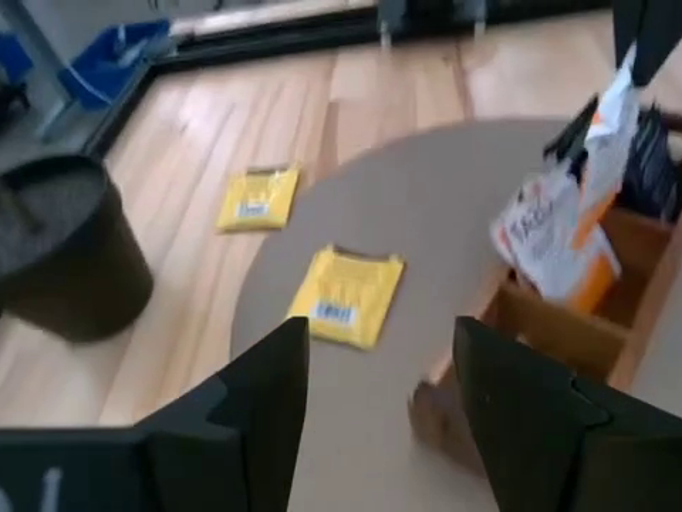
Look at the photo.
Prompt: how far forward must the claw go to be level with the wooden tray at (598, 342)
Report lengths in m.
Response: about 0.104 m

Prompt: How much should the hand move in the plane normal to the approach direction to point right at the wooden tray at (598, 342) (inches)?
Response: 4.6 in to the right and 2.4 in down

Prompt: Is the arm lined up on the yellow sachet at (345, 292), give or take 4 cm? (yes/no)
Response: no

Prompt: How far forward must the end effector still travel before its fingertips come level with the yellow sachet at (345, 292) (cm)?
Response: about 19.3 cm

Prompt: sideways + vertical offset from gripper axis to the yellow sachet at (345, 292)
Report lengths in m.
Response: 0.008 m to the left and 0.073 m down

